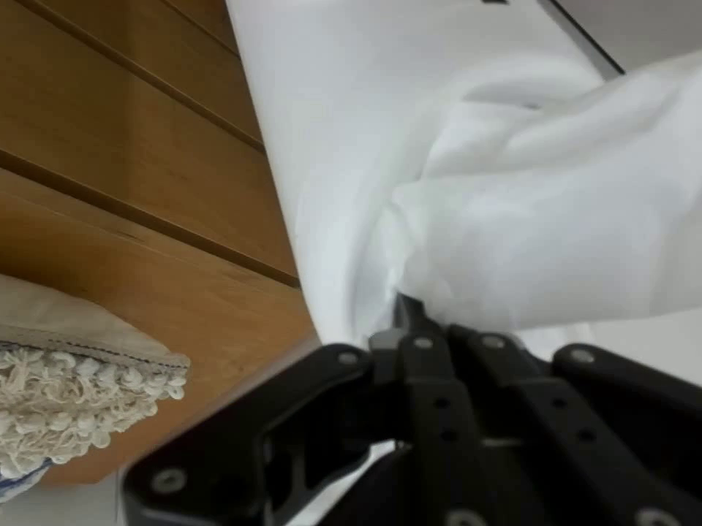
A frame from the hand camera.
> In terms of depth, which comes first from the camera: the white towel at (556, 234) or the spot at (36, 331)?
The white towel at (556, 234) is nearer.
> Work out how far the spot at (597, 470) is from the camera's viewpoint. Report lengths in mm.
Around 80 mm.
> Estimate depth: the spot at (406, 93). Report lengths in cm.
The depth is 16.5 cm.
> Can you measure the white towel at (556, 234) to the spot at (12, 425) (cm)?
Looks like 36.3 cm.
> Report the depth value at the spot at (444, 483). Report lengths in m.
Close to 0.076 m.
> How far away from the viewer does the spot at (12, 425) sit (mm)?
That's 351 mm.
